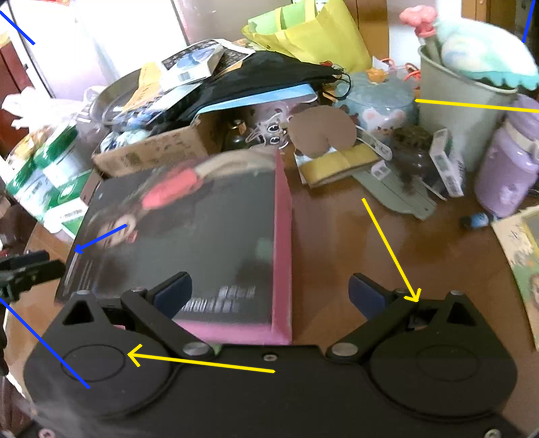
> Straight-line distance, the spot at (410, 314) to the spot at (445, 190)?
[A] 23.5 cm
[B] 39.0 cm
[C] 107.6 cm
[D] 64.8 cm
[A]
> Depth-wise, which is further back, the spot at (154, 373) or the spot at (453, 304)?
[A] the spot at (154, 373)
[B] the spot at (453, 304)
[B]
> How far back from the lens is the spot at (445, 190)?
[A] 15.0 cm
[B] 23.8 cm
[B]
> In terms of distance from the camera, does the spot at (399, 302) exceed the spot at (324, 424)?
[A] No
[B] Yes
[B]
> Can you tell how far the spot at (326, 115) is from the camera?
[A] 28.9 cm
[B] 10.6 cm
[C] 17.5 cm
[A]
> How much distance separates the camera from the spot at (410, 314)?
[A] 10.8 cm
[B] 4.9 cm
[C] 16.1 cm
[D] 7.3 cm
[D]
